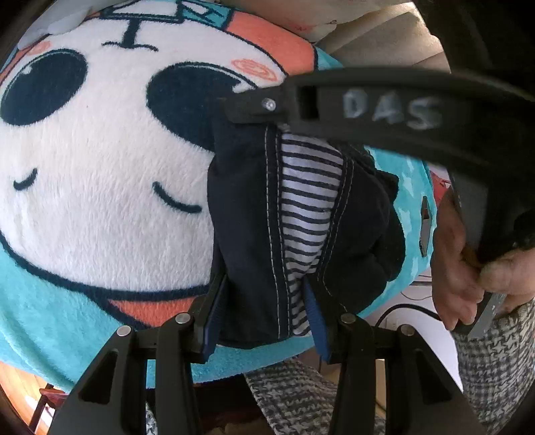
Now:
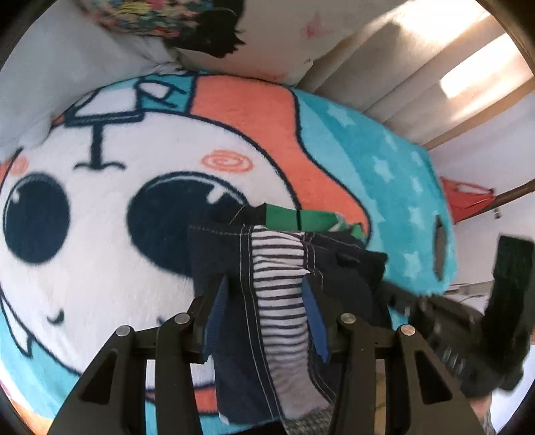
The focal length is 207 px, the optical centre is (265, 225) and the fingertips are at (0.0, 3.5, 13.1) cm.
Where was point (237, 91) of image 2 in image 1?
[267, 28]
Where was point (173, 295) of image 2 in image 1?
[179, 161]
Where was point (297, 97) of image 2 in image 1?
[316, 50]
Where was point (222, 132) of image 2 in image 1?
[252, 48]
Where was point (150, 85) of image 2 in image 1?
[191, 4]
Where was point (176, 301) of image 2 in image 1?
[181, 168]
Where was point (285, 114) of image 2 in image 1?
[306, 56]
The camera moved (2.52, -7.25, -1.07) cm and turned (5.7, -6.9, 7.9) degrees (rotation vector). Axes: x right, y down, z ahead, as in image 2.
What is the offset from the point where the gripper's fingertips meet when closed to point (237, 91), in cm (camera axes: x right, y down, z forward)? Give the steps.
In image 1: (267, 28)
Lens distortion: too large to triangulate
Depth ≈ 20.8 cm
Right of the camera ≈ -3.4 cm
Down from the camera ≈ -15.9 cm
Offset = (right, down, depth) - fingertips = (-3.4, -15.9, 20.8) - (0.0, 3.5, 13.1) = (-3.4, -19.4, 7.7) cm
Would the fingertips close on that exact spot? no
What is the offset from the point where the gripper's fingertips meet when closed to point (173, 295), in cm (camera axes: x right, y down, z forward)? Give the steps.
In image 1: (179, 161)
Lens distortion: too large to triangulate
Depth ≈ 13.7 cm
Right of the camera ≈ -6.9 cm
Down from the camera ≈ 5.2 cm
Offset = (right, down, depth) - fingertips = (-6.9, 5.2, 13.7) - (0.0, 3.5, 13.1) = (-6.9, 1.7, 0.6) cm
Would the fingertips close on that exact spot? no
